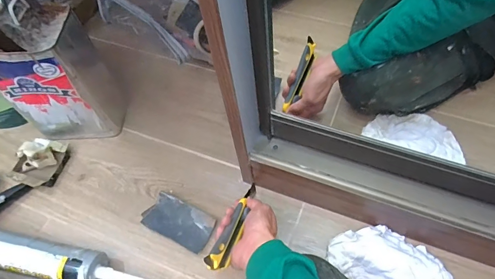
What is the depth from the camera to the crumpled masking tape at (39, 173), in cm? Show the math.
Opposite edges: (15, 155), (70, 155)
Real size parallel to the image plane ≈ 10.1 cm
Size in pixels = 70 - 15 = 55 px
Focal length ≈ 350 px
Distance from the camera = focal length × real size / size in pixels = 350 × 10.1 / 55 = 64.3 cm
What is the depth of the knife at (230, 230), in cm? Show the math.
Opposite edges: (256, 191), (209, 269)
Real size parallel to the image plane ≈ 13.9 cm
Size in pixels = √((256 - 209)² + (269 - 191)²) = 91 px
Distance from the camera = focal length × real size / size in pixels = 350 × 13.9 / 91 = 53.5 cm
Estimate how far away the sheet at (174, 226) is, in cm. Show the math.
Opposite edges: (147, 209), (208, 242)
Real size parallel to the image plane ≈ 11.7 cm
Size in pixels = √((208 - 147)² + (242 - 209)²) = 69 px
Distance from the camera = focal length × real size / size in pixels = 350 × 11.7 / 69 = 59.3 cm
